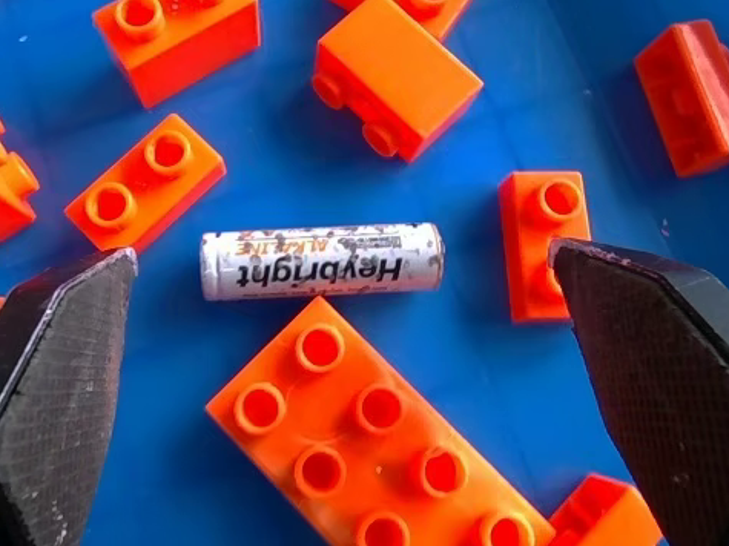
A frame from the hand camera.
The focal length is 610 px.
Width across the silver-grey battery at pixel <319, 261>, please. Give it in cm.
1.3 centimetres.
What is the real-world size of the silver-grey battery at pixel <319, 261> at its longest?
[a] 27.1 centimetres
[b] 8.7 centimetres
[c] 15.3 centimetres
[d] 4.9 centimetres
d
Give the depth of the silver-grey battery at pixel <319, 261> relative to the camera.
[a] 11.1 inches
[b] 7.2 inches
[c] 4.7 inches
c
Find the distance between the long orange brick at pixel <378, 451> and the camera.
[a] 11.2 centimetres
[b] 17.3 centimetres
a
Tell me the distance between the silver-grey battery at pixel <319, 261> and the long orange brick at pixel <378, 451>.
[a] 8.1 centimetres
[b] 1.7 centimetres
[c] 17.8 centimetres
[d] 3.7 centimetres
d
